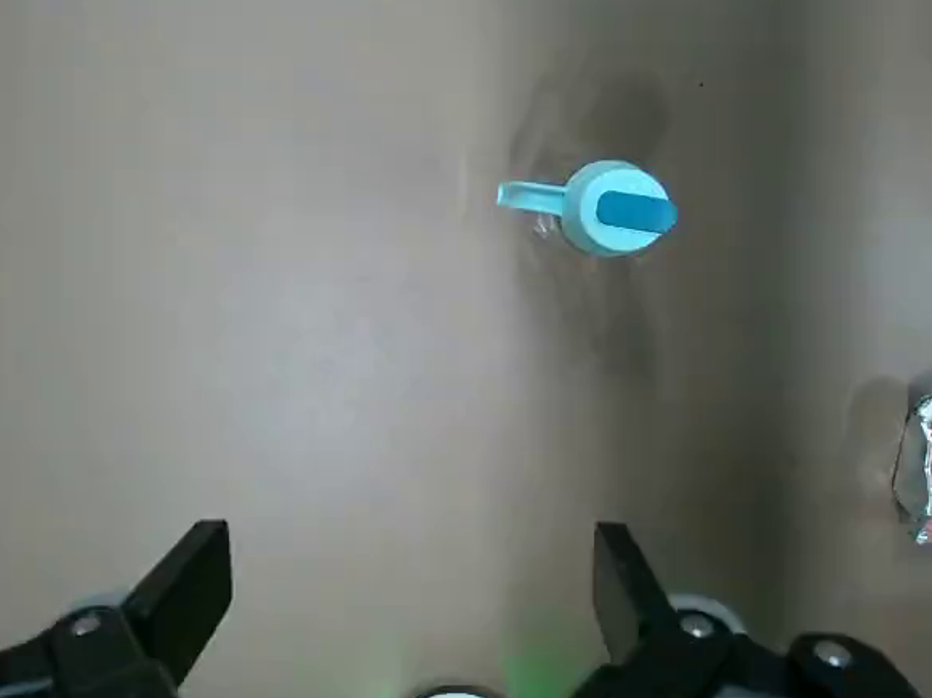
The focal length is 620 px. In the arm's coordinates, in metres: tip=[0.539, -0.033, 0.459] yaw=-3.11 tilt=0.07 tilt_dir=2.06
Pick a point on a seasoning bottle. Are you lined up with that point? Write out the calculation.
Seasoning bottle: pixel (609, 212)
Where the gripper would land: (434, 295)
Offset right in the image ~ 0.116 m
Offset up in the image ~ 0.079 m
Image right, in the arm's axes = (cos(yaw), sin(yaw)) = (cos(-3.11), sin(-3.11)) = (-1.000, -0.032)
Image up, in the arm's axes = (-sin(yaw), cos(yaw)) = (0.032, -1.000)
Move = offset right * image right + offset up * image up = 0.116 * (-1.000, -0.032) + 0.079 * (0.032, -1.000) = (-0.113, -0.083) m
Target = tip + move = (0.539, -0.033) + (-0.113, -0.083) = (0.426, -0.116) m
Length of the move = sqrt((-0.113)**2 + (-0.083)**2) = 0.140 m
Lined up (within 0.02 m)? 0.140 >= 0.02, so no
